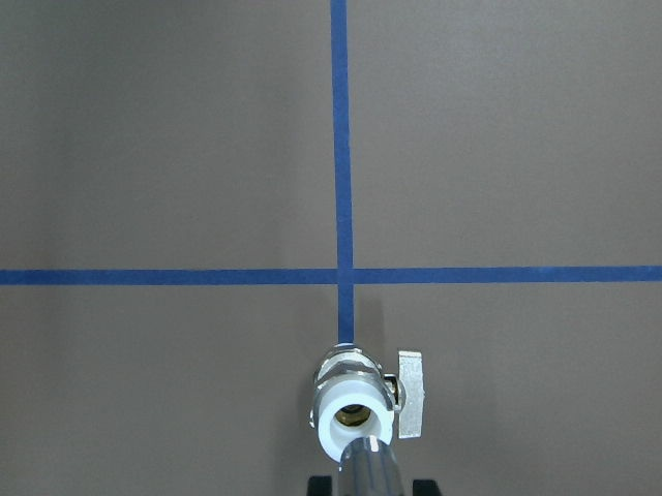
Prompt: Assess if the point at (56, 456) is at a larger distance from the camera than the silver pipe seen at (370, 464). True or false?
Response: true

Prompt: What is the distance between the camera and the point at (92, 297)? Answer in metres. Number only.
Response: 0.309

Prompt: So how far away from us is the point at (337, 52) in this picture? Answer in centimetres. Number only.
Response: 30.2

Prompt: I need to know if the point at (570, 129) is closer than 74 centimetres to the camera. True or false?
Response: true

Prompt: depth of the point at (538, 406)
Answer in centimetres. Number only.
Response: 30.5

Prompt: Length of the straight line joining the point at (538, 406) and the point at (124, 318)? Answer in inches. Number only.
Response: 10.7

